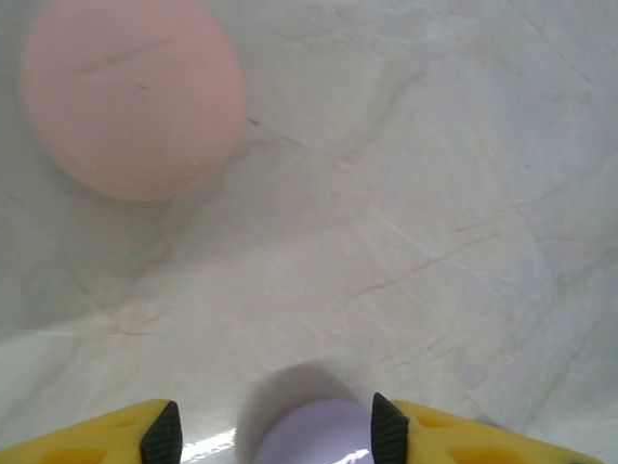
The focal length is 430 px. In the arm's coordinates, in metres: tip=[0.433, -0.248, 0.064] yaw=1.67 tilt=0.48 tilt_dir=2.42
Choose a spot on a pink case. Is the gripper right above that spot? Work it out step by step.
Pink case: pixel (133, 98)
Where the gripper would land: (228, 358)
Error right in the picture ≈ -0.025 m
Error up in the picture ≈ 0.074 m
Picture right, in the arm's axes = (cos(yaw), sin(yaw)) = (cos(1.67), sin(1.67)) = (-0.099, 0.995)
Picture up, in the arm's axes = (-sin(yaw), cos(yaw)) = (-0.995, -0.099)
Move = error right × picture right + error up × picture up = -0.025 × (-0.099, 0.995) + 0.074 × (-0.995, -0.099) = (-0.071, -0.032) m
New position = tip + move = (0.433, -0.248) + (-0.071, -0.032) = (0.362, -0.280) m
Length of the move = √((-0.071)² + (-0.032)²) = 0.078 m
Lined up (within 0.02 m)? 0.078 ≥ 0.02, so no
